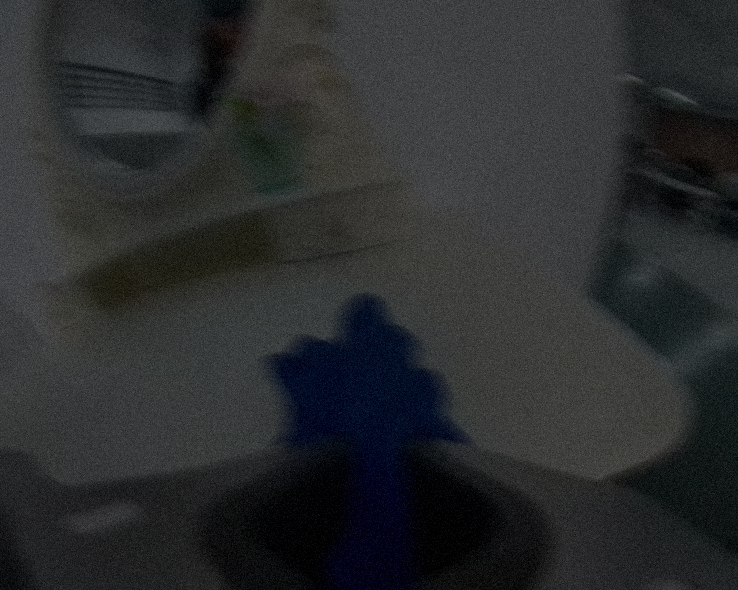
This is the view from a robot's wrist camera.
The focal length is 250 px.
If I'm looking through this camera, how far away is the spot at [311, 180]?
~33.0 cm
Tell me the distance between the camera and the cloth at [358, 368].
~11.3 cm
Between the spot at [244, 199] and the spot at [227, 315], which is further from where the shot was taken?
the spot at [244, 199]
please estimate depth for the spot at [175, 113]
~32.0 cm
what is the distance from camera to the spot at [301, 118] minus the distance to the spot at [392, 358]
~19.7 cm
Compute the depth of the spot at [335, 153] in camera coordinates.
~36.0 cm
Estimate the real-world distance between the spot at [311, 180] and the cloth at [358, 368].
~29.8 cm
